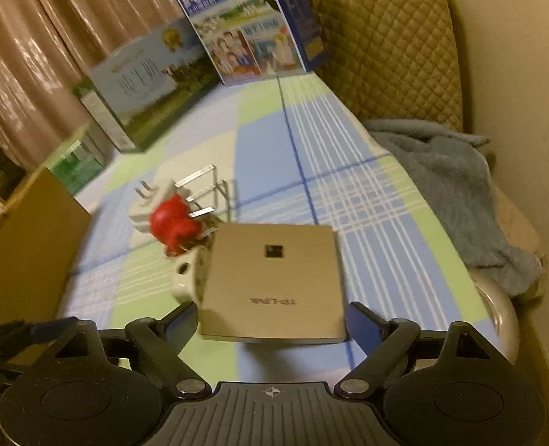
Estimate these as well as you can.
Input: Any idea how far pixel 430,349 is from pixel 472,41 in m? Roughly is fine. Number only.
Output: 0.79
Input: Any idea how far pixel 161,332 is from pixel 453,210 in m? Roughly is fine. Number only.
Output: 0.55
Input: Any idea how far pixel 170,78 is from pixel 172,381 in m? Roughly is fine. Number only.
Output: 0.59
